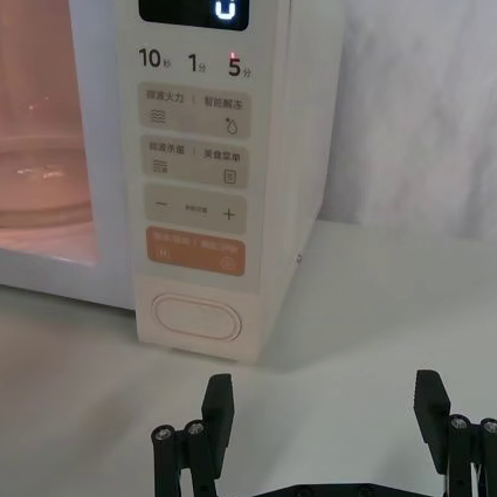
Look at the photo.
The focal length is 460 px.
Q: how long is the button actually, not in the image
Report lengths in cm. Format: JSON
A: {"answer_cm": 5.7}
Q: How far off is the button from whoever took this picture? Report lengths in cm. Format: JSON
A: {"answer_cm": 28.0}
